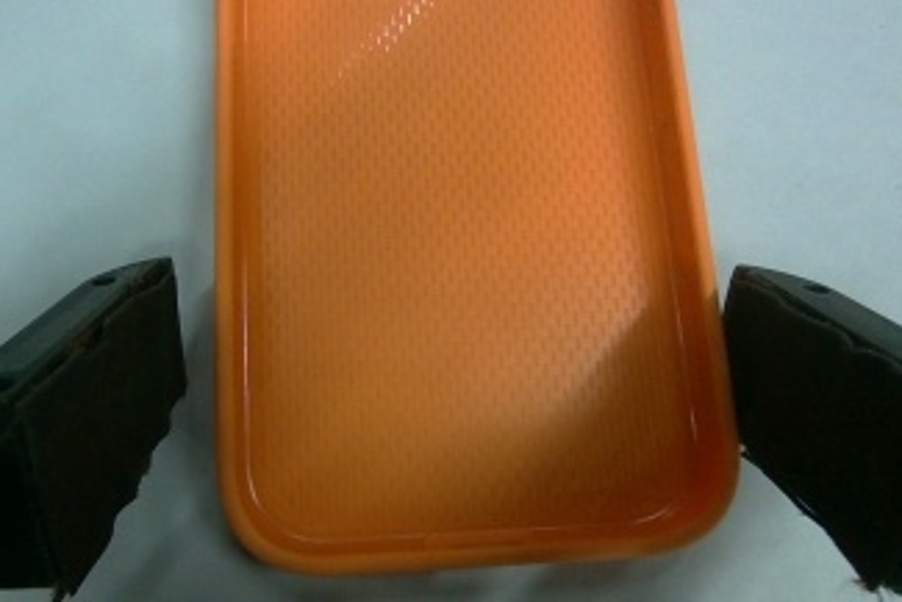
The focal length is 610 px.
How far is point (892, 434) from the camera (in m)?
0.060
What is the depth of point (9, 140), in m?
0.106
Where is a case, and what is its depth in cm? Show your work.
Location: (456, 256)
Opposite edges: (217, 255), (711, 255)
Size in pixels = 711 − 217 = 494 px
True size ≈ 7.8 cm
Depth = focal length × true size / size in pixels = 610 × 7.8 / 494 = 9.6 cm
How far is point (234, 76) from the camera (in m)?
0.103
